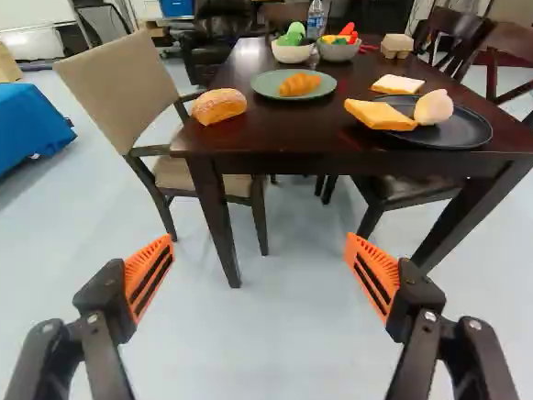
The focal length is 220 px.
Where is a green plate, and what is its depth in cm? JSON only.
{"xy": [265, 83], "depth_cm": 67.7}
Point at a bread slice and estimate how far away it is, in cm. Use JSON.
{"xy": [377, 115], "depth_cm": 44.1}
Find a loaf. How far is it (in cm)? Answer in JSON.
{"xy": [218, 105], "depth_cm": 49.6}
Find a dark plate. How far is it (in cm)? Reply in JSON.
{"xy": [465, 130], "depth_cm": 44.3}
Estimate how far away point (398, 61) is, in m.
0.826
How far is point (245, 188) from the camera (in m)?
0.754
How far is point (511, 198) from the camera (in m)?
1.274
